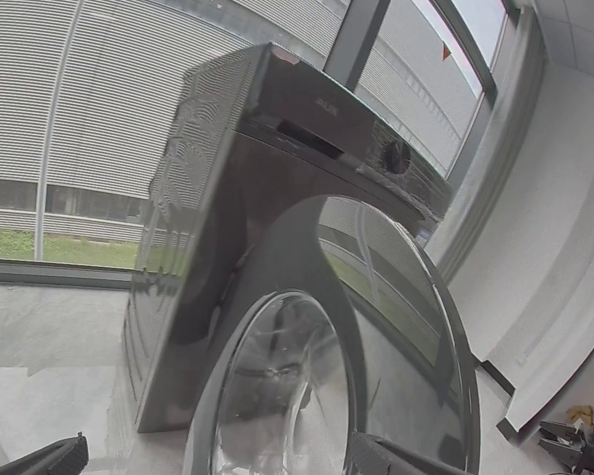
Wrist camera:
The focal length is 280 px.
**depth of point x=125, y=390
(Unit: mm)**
about 608 mm

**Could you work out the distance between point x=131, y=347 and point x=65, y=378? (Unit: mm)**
about 228 mm

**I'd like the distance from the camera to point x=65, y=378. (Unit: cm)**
about 52.7 cm

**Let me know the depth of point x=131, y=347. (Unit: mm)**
about 622 mm

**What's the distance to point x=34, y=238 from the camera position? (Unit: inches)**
about 30.6 in

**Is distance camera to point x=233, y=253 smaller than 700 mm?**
yes

